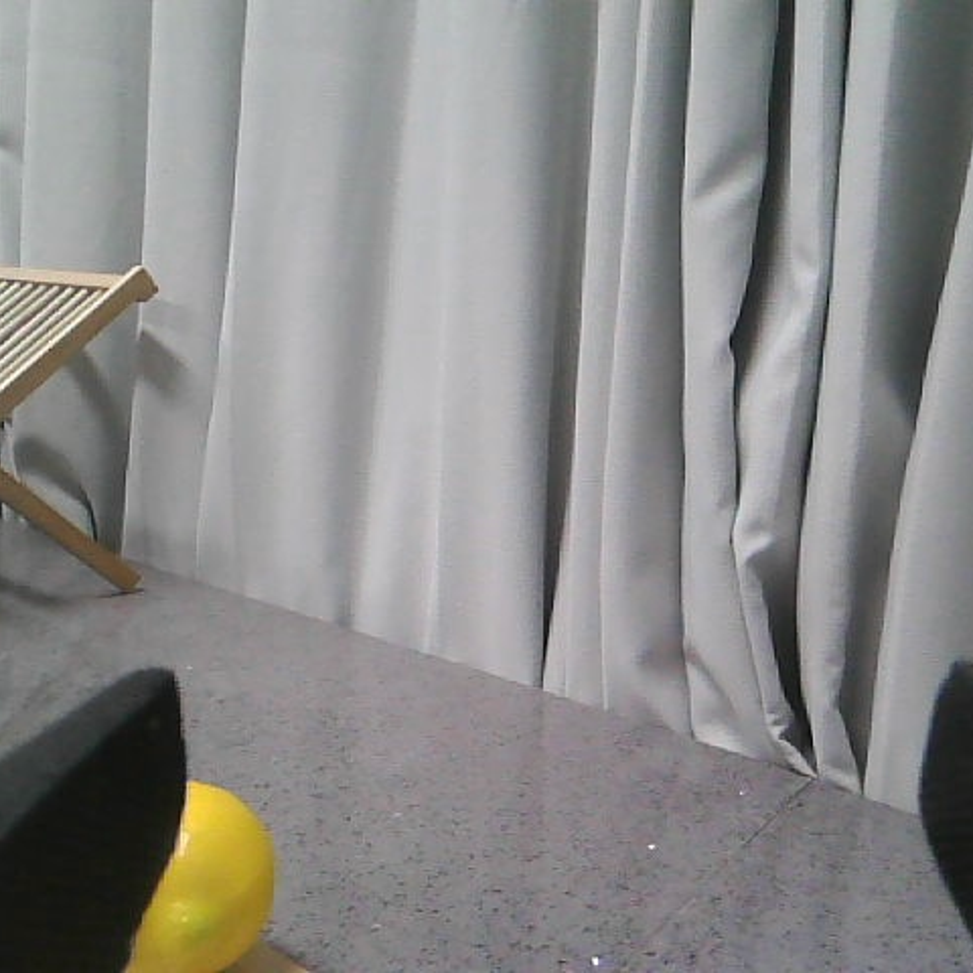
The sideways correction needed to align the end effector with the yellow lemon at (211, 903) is 11.1 cm left.
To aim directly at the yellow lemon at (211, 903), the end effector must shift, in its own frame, down.
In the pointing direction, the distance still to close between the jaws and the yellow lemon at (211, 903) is 14.8 cm.
